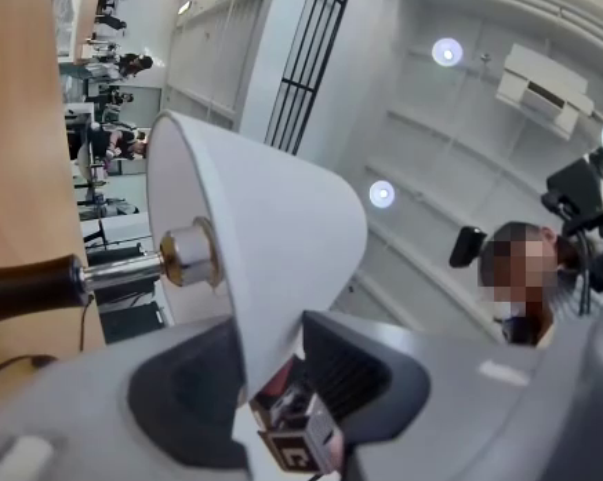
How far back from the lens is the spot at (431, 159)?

About 405 cm from the camera.

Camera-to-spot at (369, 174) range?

Roughly 512 cm from the viewpoint.

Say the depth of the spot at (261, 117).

That's 241 cm.

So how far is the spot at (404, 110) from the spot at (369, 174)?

Best guess: 176 cm.

